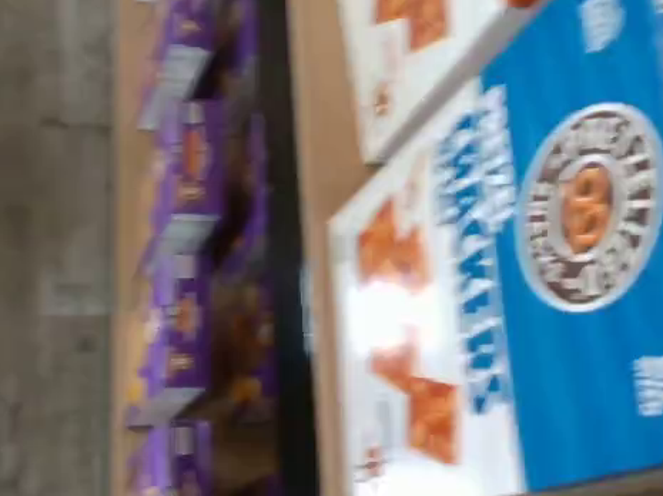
**Question:** depth from camera for the spot at (600, 254)
Give it in cm.
**Answer:** 22.5 cm

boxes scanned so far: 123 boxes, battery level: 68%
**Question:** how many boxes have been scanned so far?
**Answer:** 123 boxes have been scanned so far.

**Question:** What is the distance between the camera and pixel (616, 60) in cm?
**Answer:** 22.9 cm

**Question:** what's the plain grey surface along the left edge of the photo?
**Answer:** the floor

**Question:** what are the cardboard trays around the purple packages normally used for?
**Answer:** holding and displaying products

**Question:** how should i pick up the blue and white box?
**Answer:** grip it gently by its sides so the cardboard doesn't get crushed.

